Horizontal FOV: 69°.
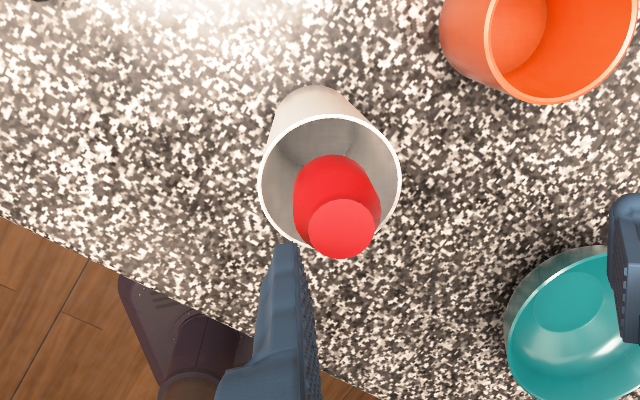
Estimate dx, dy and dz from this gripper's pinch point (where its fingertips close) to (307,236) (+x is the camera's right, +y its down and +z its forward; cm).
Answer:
(0.0, -1.6, 0.5)

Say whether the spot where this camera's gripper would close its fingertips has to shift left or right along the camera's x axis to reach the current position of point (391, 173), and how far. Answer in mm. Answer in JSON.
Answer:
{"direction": "right", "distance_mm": 46}

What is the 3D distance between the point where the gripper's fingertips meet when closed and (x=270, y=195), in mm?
78

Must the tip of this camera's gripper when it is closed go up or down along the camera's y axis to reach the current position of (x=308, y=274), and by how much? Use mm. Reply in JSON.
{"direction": "down", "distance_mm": 35}

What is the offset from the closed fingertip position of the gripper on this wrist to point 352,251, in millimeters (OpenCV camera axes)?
(20, -11, -3)

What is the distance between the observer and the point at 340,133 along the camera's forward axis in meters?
0.367

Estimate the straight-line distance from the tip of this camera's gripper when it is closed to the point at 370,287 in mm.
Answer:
243

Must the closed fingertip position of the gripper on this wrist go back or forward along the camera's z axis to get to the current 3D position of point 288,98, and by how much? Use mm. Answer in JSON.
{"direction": "forward", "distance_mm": 135}

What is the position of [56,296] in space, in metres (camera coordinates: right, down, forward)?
(-0.812, 0.297, 1.427)

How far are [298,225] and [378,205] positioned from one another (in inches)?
1.45

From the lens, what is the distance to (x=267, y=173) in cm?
27.6

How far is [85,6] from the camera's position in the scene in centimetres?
32.9

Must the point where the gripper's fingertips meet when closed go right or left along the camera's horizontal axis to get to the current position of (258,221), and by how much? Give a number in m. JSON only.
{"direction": "left", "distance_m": 0.047}

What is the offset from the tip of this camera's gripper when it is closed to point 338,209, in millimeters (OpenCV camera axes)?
(13, -29, -11)

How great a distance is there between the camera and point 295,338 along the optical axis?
135mm

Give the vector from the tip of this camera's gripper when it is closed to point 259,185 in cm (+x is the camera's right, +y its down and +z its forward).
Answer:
(-2.6, -4.0, 3.9)

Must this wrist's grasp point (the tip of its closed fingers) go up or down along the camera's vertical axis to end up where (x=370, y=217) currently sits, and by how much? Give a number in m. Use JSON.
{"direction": "up", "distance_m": 0.025}

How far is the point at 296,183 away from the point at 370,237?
0.048 metres

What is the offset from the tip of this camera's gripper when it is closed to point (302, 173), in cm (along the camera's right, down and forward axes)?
(-0.3, -4.5, 2.1)

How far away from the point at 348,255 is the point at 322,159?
5.0 centimetres
